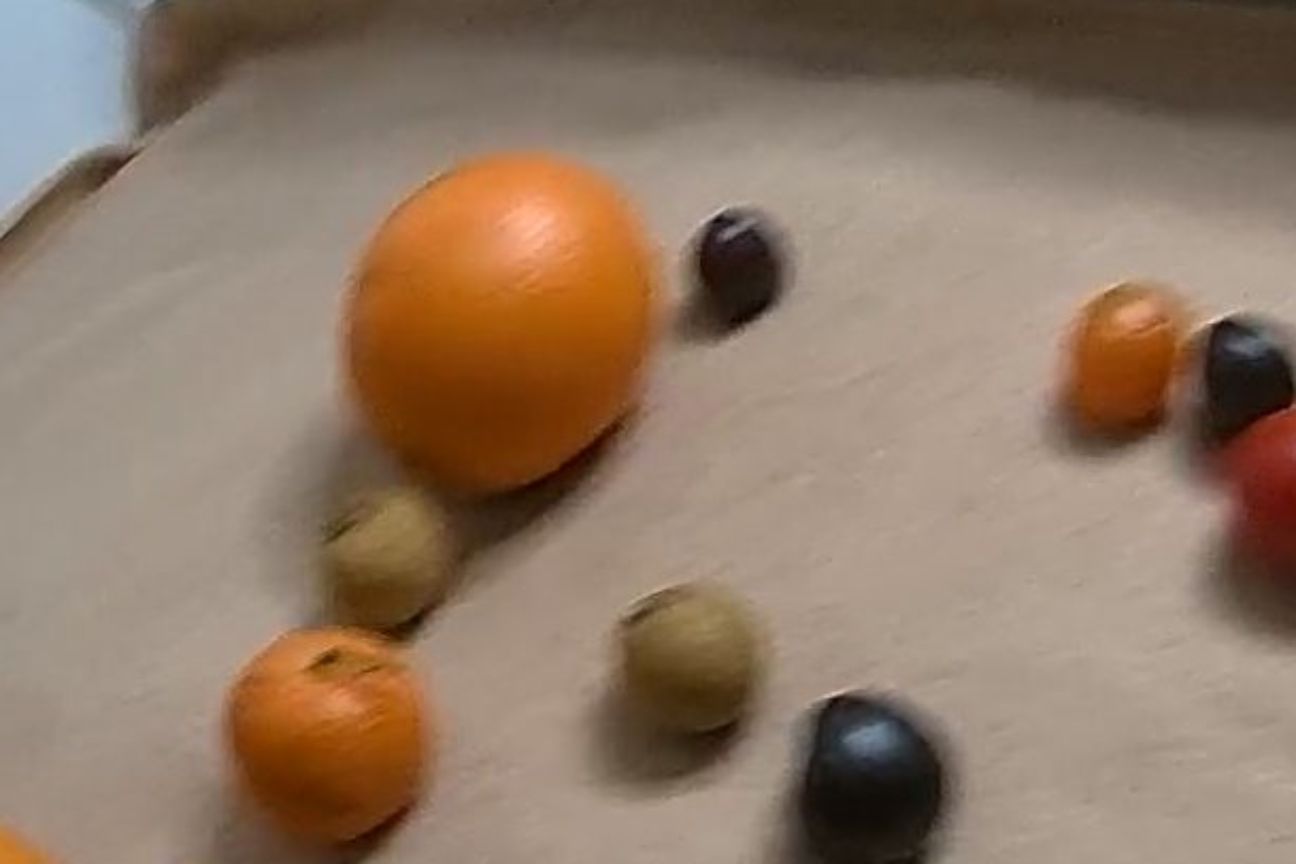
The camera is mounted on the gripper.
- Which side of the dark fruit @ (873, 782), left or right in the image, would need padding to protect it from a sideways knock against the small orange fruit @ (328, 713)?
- left
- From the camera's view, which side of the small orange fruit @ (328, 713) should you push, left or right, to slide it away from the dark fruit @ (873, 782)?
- right
